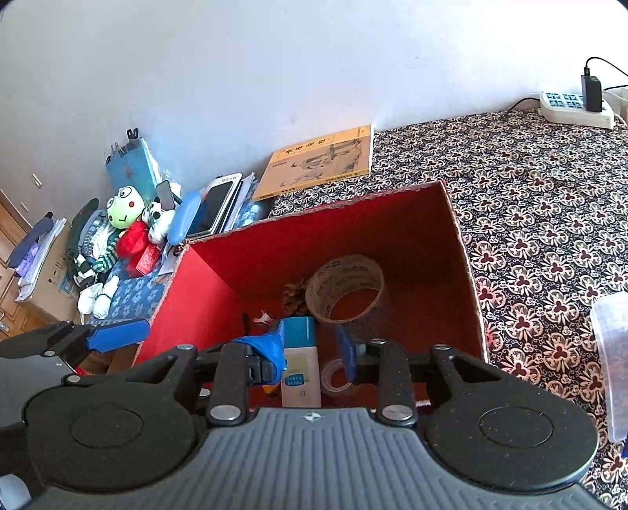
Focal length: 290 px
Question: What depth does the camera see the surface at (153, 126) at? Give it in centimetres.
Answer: 68

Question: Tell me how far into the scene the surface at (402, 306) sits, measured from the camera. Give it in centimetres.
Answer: 30

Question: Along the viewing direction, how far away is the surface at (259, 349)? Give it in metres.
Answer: 0.10

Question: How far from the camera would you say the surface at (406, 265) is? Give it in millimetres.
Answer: 302

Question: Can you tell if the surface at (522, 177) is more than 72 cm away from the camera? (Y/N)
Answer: N

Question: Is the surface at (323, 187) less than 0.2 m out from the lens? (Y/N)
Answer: N

